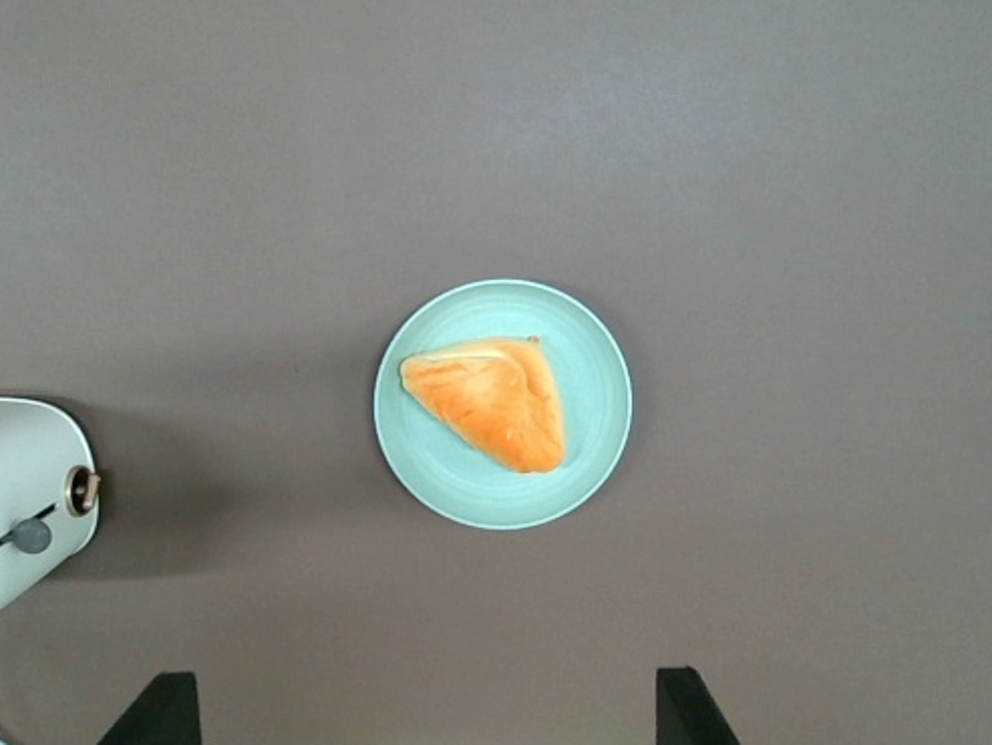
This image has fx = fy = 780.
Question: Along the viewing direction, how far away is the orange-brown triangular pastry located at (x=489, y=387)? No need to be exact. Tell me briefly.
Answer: About 570 mm from the camera.

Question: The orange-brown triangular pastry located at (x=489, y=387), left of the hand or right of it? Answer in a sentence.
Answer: The answer is right.

